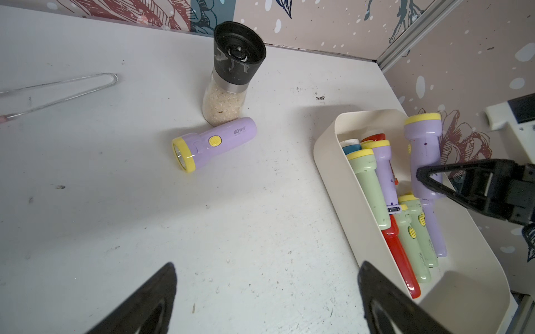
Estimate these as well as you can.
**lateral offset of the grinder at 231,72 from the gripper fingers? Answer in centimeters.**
3.9 cm left.

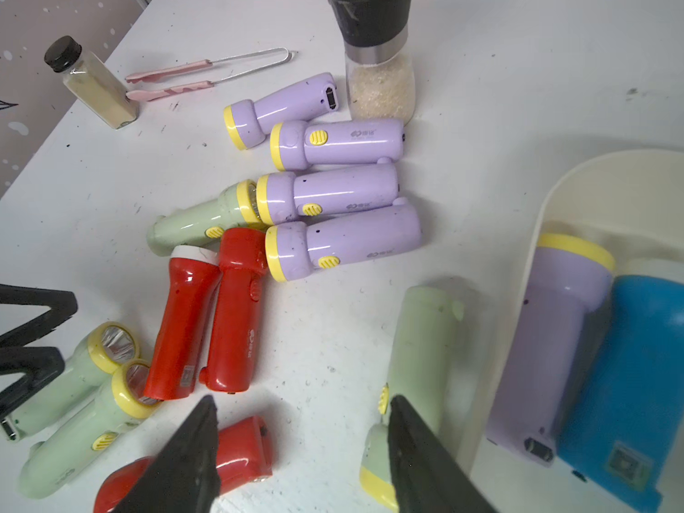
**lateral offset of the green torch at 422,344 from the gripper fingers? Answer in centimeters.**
7.4 cm right.

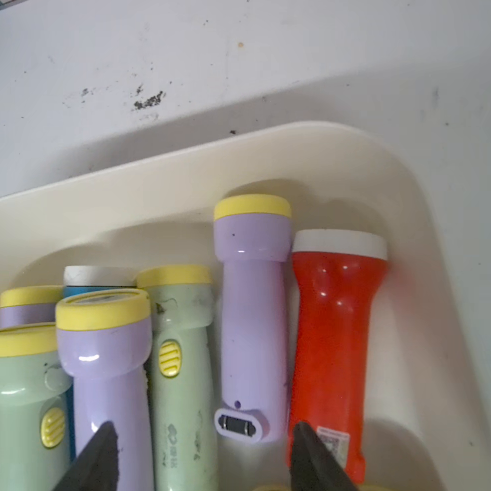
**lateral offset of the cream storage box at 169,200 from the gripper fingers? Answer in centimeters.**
2.3 cm left.

